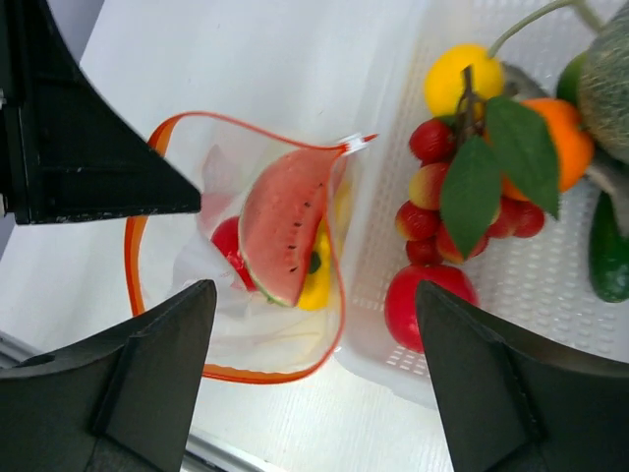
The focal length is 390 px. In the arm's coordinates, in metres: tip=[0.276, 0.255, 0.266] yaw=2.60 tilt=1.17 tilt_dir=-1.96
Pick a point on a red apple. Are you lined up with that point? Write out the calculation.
Red apple: at (400, 317)
Where the gripper would land if lowered straight down: (392, 319)
Gap right in the picture ≈ 0.007 m
Gap up in the picture ≈ 0.001 m
Picture right, in the arm's axes = (cos(yaw), sin(yaw)) = (cos(2.60), sin(2.60)) = (-0.857, 0.516)
Picture up, in the arm's axes = (-sin(yaw), cos(yaw)) = (-0.516, -0.857)
Move = gap right × picture right + gap up × picture up = 0.007 × (-0.857, 0.516) + 0.001 × (-0.516, -0.857) = (-0.007, 0.003) m
New position = tip + move = (0.276, 0.255) + (-0.007, 0.003) = (0.269, 0.258) m
Length of the move = √((-0.007)² + 0.003²) = 0.008 m
Lined up (within 0.02 m)? 0.008 < 0.02, so yes
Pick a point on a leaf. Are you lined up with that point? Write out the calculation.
Leaf: at (470, 191)
Where the gripper would land if lowered straight down: (392, 319)
Gap right in the picture ≈ 0.067 m
Gap up in the picture ≈ 0.082 m
Picture right, in the arm's axes = (cos(yaw), sin(yaw)) = (cos(2.60), sin(2.60)) = (-0.857, 0.516)
Picture up, in the arm's axes = (-sin(yaw), cos(yaw)) = (-0.516, -0.857)
Move = gap right × picture right + gap up × picture up = 0.067 × (-0.857, 0.516) + 0.082 × (-0.516, -0.857) = (-0.100, -0.036) m
New position = tip + move = (0.276, 0.255) + (-0.100, -0.036) = (0.176, 0.219) m
Length of the move = √((-0.100)² + (-0.036)²) = 0.106 m
Lined up (within 0.02 m)? 0.106 ≥ 0.02, so no
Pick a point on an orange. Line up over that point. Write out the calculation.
Orange: at (573, 142)
Where the gripper would land if lowered straight down: (392, 319)
Gap right in the picture ≈ 0.138 m
Gap up in the picture ≈ 0.112 m
Picture right, in the arm's axes = (cos(yaw), sin(yaw)) = (cos(2.60), sin(2.60)) = (-0.857, 0.516)
Picture up, in the arm's axes = (-sin(yaw), cos(yaw)) = (-0.516, -0.857)
Move = gap right × picture right + gap up × picture up = 0.138 × (-0.857, 0.516) + 0.112 × (-0.516, -0.857) = (-0.176, -0.025) m
New position = tip + move = (0.276, 0.255) + (-0.176, -0.025) = (0.100, 0.230) m
Length of the move = √((-0.176)² + (-0.025)²) = 0.178 m
Already lined up (within 0.02 m)? 0.178 ≥ 0.02, so no
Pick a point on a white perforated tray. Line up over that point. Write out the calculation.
White perforated tray: at (532, 282)
Where the gripper would land if lowered straight down: (392, 319)
Gap right in the picture ≈ 0.117 m
Gap up in the picture ≈ 0.033 m
Picture right, in the arm's axes = (cos(yaw), sin(yaw)) = (cos(2.60), sin(2.60)) = (-0.857, 0.516)
Picture up, in the arm's axes = (-sin(yaw), cos(yaw)) = (-0.516, -0.857)
Move = gap right × picture right + gap up × picture up = 0.117 × (-0.857, 0.516) + 0.033 × (-0.516, -0.857) = (-0.117, 0.032) m
New position = tip + move = (0.276, 0.255) + (-0.117, 0.032) = (0.159, 0.287) m
Length of the move = √((-0.117)² + 0.032²) = 0.121 m
Already lined up (within 0.02 m)? 0.121 ≥ 0.02, so no
